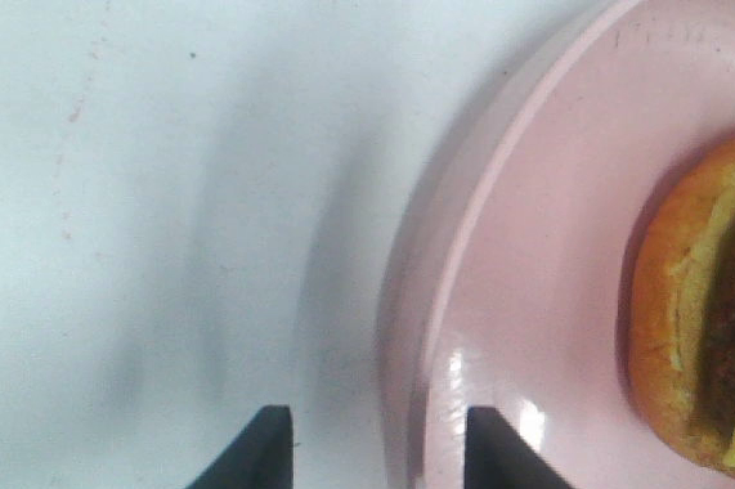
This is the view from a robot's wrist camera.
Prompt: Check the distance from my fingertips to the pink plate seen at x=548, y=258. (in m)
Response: Around 0.082 m, I'd say.

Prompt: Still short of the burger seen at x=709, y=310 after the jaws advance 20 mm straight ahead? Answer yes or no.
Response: Yes.

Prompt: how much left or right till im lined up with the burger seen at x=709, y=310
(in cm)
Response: 8.5 cm right, roughly.

